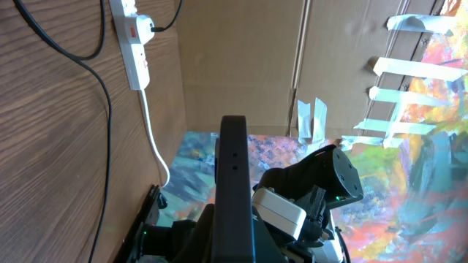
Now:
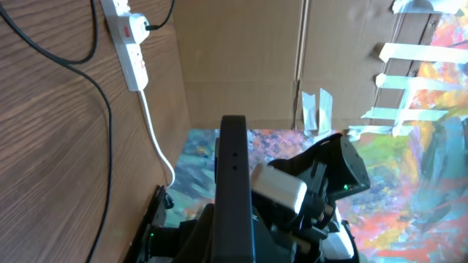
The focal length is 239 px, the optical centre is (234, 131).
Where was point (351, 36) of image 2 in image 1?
[347, 49]
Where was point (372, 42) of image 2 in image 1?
[367, 55]
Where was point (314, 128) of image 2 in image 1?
[308, 136]
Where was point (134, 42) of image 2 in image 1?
[139, 42]
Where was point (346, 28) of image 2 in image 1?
[343, 41]
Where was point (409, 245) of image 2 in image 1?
[395, 256]
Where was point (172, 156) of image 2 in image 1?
[168, 157]
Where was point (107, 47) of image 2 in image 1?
[112, 45]
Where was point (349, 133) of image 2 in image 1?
[342, 142]
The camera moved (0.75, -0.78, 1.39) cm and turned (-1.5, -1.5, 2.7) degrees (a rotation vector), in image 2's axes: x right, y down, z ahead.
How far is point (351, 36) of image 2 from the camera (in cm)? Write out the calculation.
Same point in image 1: (347, 49)
Lens distortion: small
Corrected for the turn = (347, 49) rotated by (1.5, 1.5, -2.7) degrees = (352, 35)
Parallax in x = 352 - 351 = 1 px, too small to triangulate
Estimated depth: about 79.8 cm
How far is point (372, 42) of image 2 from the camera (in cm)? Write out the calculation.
Same point in image 1: (367, 55)
Lens distortion: small
Corrected for the turn = (367, 55) rotated by (1.5, 1.5, -2.7) degrees = (373, 40)
Parallax in y = 40 - 42 = -2 px, too small to triangulate
Estimated depth: about 80.2 cm
